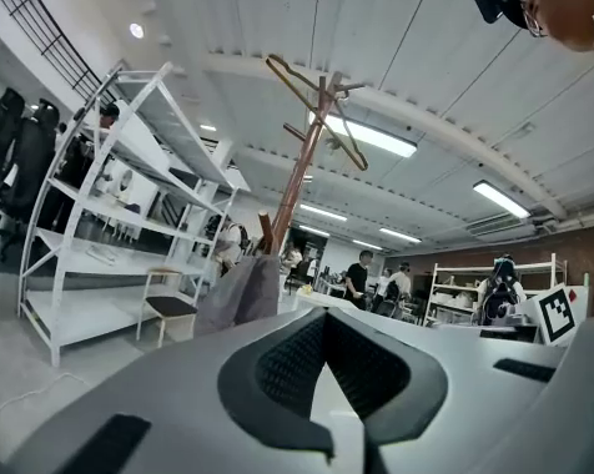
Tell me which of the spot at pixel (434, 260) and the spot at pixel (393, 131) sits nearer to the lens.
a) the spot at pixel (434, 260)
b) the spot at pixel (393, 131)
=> b) the spot at pixel (393, 131)
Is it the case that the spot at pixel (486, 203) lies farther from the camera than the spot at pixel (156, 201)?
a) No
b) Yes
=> a) No
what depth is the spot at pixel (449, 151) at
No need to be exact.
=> 6 ft.
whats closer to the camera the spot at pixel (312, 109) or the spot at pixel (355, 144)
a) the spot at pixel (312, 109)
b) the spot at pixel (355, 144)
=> a) the spot at pixel (312, 109)
